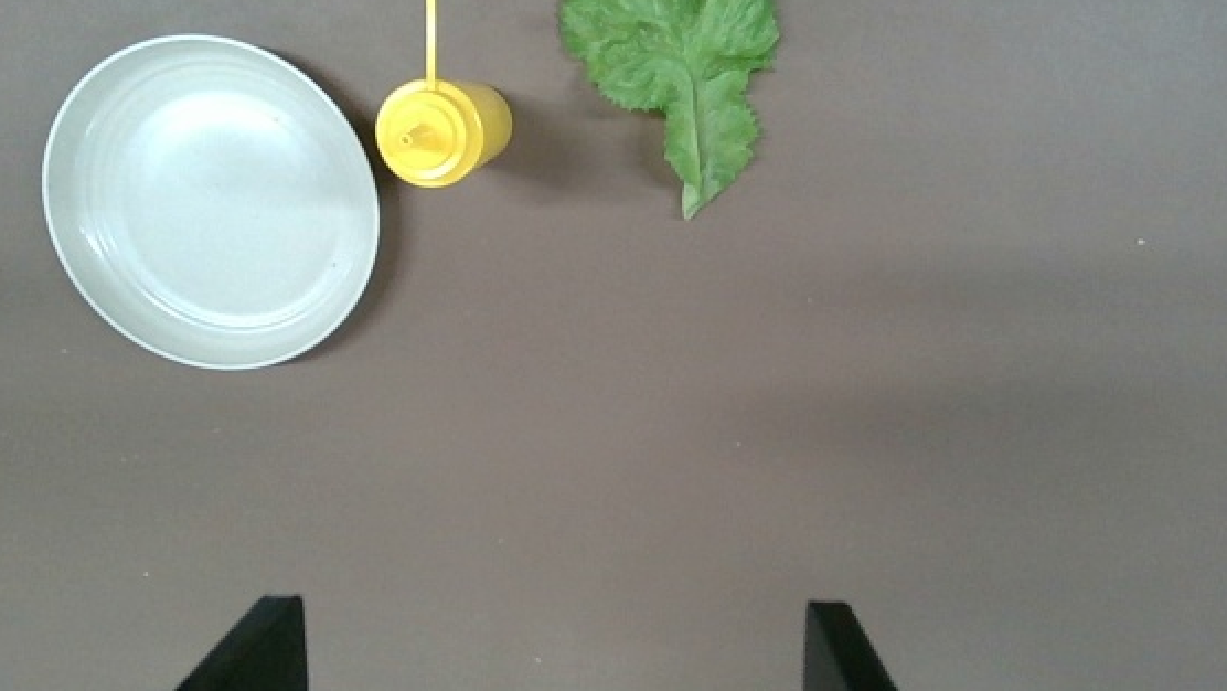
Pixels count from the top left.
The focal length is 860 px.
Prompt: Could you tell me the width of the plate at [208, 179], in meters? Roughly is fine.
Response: Around 0.20 m across.

